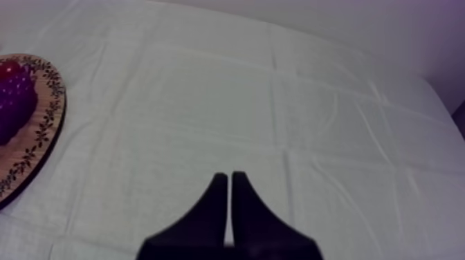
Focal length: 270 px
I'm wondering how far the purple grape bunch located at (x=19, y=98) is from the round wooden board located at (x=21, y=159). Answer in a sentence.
As the crow flies, the round wooden board located at (x=21, y=159) to the purple grape bunch located at (x=19, y=98) is 8.0 centimeters.
